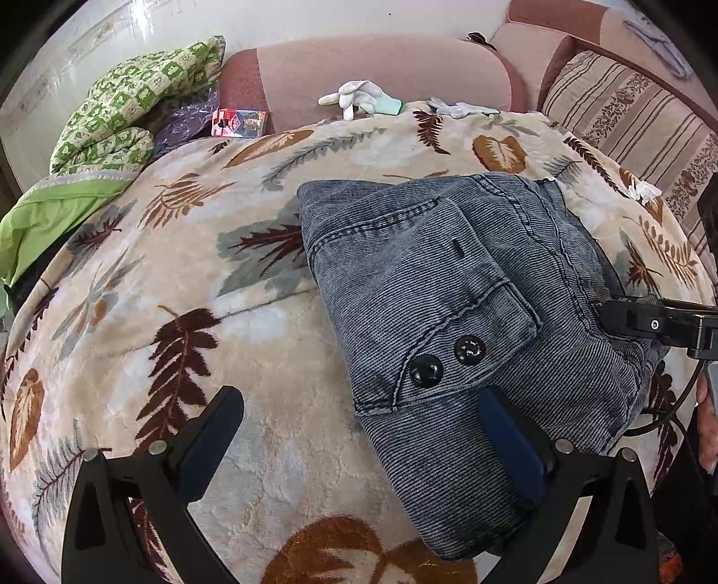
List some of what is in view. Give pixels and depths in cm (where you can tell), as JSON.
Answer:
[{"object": "green patterned quilt", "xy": [126, 117]}, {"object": "small colourful packet", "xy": [238, 124], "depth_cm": 41.8}, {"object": "leaf-patterned blanket", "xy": [180, 279], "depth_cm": 20.4}, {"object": "striped cushion", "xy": [628, 121]}]

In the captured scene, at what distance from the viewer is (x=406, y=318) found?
0.124 meters

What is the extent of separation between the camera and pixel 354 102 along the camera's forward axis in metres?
0.442

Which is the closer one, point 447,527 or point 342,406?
point 447,527

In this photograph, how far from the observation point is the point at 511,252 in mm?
128

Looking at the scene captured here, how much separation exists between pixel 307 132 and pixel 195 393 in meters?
0.454

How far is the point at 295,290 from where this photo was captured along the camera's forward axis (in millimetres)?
185

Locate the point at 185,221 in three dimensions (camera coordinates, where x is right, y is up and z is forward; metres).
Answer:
(-0.199, 0.100, 0.261)

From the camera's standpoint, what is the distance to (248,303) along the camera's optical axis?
0.589 feet

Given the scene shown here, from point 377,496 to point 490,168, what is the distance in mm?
375

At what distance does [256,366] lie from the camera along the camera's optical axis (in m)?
0.156

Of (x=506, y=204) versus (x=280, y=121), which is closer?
(x=506, y=204)

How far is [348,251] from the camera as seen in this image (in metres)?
0.154

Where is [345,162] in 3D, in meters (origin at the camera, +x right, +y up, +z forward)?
(-0.015, 0.183, 0.310)

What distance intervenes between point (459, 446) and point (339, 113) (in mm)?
585

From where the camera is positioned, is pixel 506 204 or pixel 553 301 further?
pixel 506 204

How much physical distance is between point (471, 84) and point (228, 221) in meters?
0.661

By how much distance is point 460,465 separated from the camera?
95 mm
